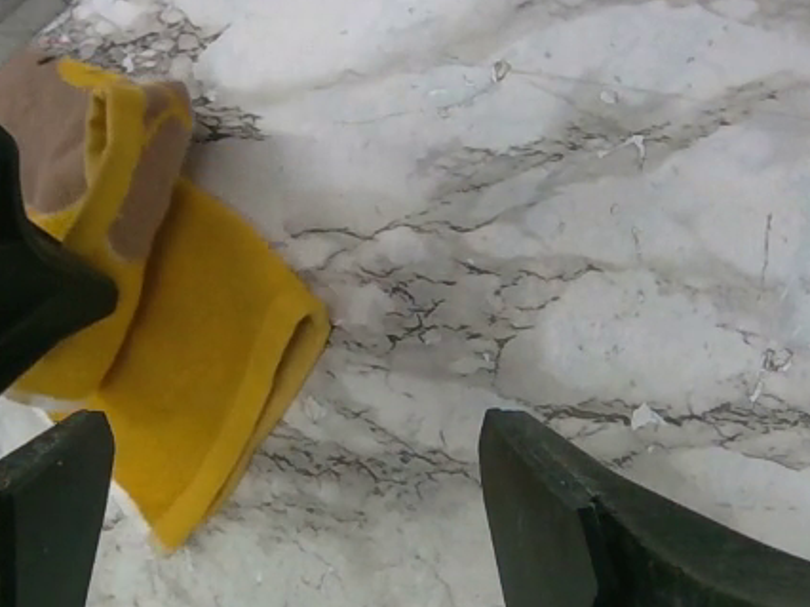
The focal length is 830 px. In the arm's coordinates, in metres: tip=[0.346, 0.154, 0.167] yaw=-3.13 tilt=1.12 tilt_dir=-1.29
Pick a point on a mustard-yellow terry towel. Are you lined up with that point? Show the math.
Mustard-yellow terry towel: pixel (191, 366)
Going straight down, the gripper lands at: (530, 441)
Offset right in the picture ≈ -0.137 m
Offset up in the picture ≈ 0.034 m
Picture right, in the arm's axes = (cos(yaw), sin(yaw)) = (cos(-3.13), sin(-3.13)) = (-1.000, -0.012)
Picture up, in the arm's axes = (-sin(yaw), cos(yaw)) = (0.012, -1.000)
Move = offset right × picture right + offset up × picture up = -0.137 × (-1.000, -0.012) + 0.034 × (0.012, -1.000) = (0.137, -0.032) m
New position = tip + move = (0.346, 0.154) + (0.137, -0.032) = (0.483, 0.122) m
Length of the move = √(0.137² + (-0.032)²) = 0.141 m
Lined up (within 0.02 m)? 0.141 ≥ 0.02, so no
